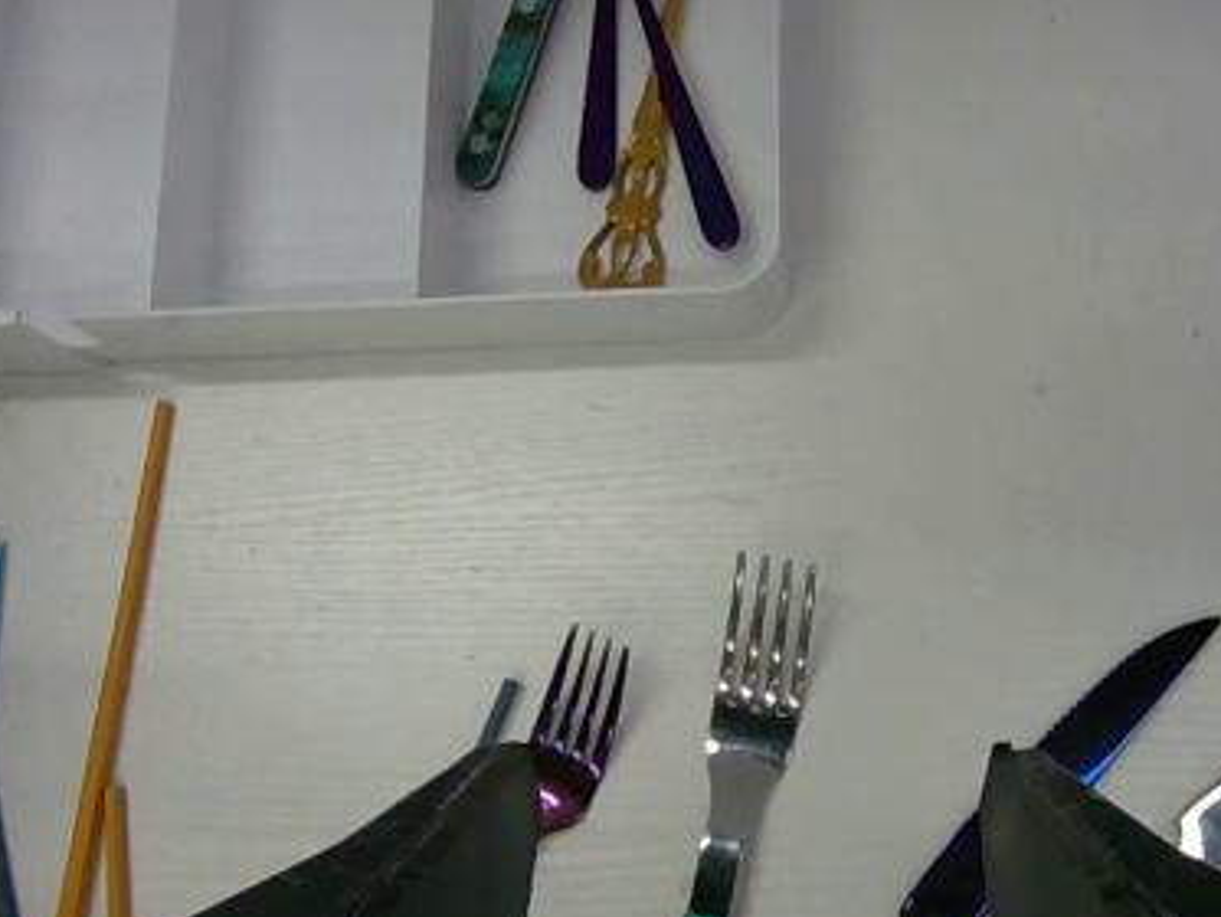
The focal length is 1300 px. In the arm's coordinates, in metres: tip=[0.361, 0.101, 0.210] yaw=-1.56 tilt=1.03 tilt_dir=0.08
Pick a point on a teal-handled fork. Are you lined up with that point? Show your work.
Teal-handled fork: at (757, 699)
Spot straight below the gripper: (854, 796)
Offset right in the picture ≈ -0.027 m
Offset up in the picture ≈ 0.027 m
Picture right, in the arm's axes = (cos(yaw), sin(yaw)) = (cos(-1.56), sin(-1.56)) = (0.011, -1.000)
Picture up, in the arm's axes = (-sin(yaw), cos(yaw)) = (1.000, 0.011)
Move = offset right × picture right + offset up × picture up = -0.027 × (0.011, -1.000) + 0.027 × (1.000, 0.011) = (0.027, 0.027) m
Target = tip + move = (0.361, 0.101) + (0.027, 0.027) = (0.388, 0.128) m
Distance to move = √(0.027² + 0.027²) = 0.038 m
Lined up (within 0.02 m)? 0.038 ≥ 0.02, so no
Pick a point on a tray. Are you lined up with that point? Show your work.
Tray: at (90, 90)
Spot straight below the gripper: (854, 796)
Offset right in the picture ≈ -0.243 m
Offset up in the picture ≈ 0.227 m
Picture right, in the arm's axes = (cos(yaw), sin(yaw)) = (cos(-1.56), sin(-1.56)) = (0.011, -1.000)
Picture up, in the arm's axes = (-sin(yaw), cos(yaw)) = (1.000, 0.011)
Move = offset right × picture right + offset up × picture up = -0.243 × (0.011, -1.000) + 0.227 × (1.000, 0.011) = (0.224, 0.245) m
Target = tip + move = (0.361, 0.101) + (0.224, 0.245) = (0.585, 0.346) m
Distance to move = √(0.224² + 0.245²) = 0.332 m
Lined up (within 0.02 m)? 0.332 ≥ 0.02, so no
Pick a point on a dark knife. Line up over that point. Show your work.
Dark knife: at (947, 902)
Spot straight below the gripper: (854, 796)
Offset right in the picture ≈ 0.025 m
Offset up in the picture ≈ -0.027 m
Picture right, in the arm's axes = (cos(yaw), sin(yaw)) = (cos(-1.56), sin(-1.56)) = (0.011, -1.000)
Picture up, in the arm's axes = (-sin(yaw), cos(yaw)) = (1.000, 0.011)
Move = offset right × picture right + offset up × picture up = 0.025 × (0.011, -1.000) + (-0.027) × (1.000, 0.011) = (-0.027, -0.025) m
Target = tip + move = (0.361, 0.101) + (-0.027, -0.025) = (0.334, 0.076) m
Distance to move = √((-0.027)² + (-0.025)²) = 0.037 m
Already lined up (within 0.02 m)? 0.037 ≥ 0.02, so no
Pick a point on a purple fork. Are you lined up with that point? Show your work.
Purple fork: at (571, 745)
Spot straight below the gripper: (854, 796)
Offset right in the picture ≈ -0.079 m
Offset up in the picture ≈ 0.015 m
Picture right, in the arm's axes = (cos(yaw), sin(yaw)) = (cos(-1.56), sin(-1.56)) = (0.011, -1.000)
Picture up, in the arm's axes = (-sin(yaw), cos(yaw)) = (1.000, 0.011)
Move = offset right × picture right + offset up × picture up = -0.079 × (0.011, -1.000) + 0.015 × (1.000, 0.011) = (0.014, 0.079) m
Target = tip + move = (0.361, 0.101) + (0.014, 0.079) = (0.375, 0.180) m
Distance to move = √(0.014² + 0.079²) = 0.080 m
Lined up (within 0.02 m)? 0.080 ≥ 0.02, so no
